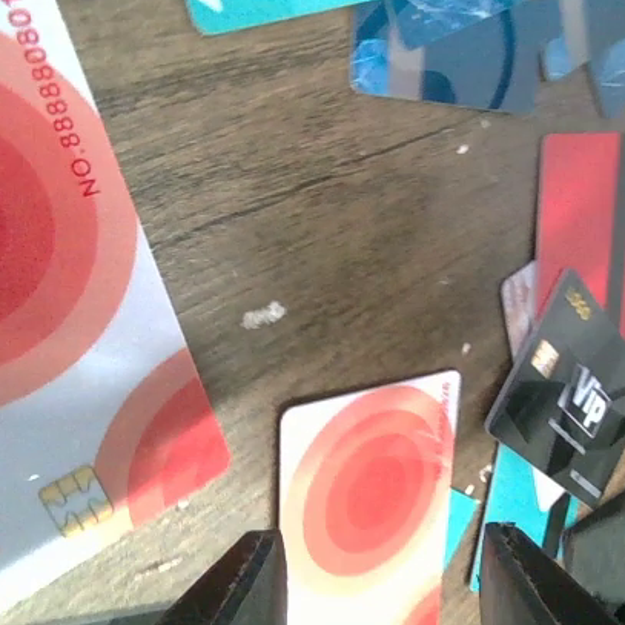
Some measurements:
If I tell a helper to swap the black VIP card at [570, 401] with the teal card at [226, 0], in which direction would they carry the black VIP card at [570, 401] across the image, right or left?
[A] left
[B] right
[A] left
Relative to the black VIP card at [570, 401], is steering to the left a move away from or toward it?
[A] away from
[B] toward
[A] away from
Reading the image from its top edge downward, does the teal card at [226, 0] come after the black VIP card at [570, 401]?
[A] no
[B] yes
[A] no
